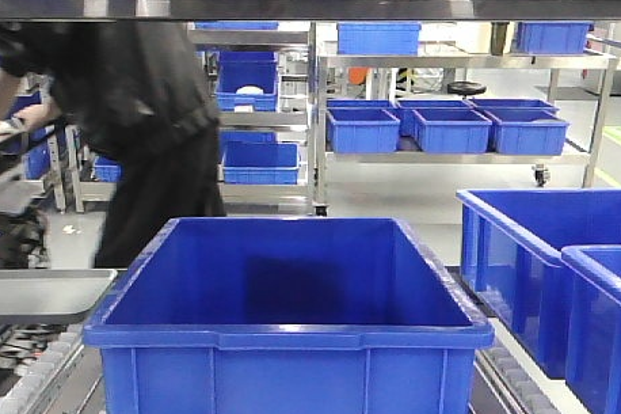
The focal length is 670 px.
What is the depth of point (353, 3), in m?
1.066
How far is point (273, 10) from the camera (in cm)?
105.6
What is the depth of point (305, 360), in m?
0.589
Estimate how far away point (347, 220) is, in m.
1.006
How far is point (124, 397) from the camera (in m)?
0.591
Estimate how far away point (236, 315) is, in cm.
104.6
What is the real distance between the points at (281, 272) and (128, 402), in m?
0.462
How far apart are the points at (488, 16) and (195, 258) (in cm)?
60.4
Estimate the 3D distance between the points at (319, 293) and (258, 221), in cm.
14.5
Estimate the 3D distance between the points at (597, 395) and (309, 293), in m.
0.442
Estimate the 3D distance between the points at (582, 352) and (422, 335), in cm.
32.1
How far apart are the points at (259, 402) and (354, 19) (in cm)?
71.5
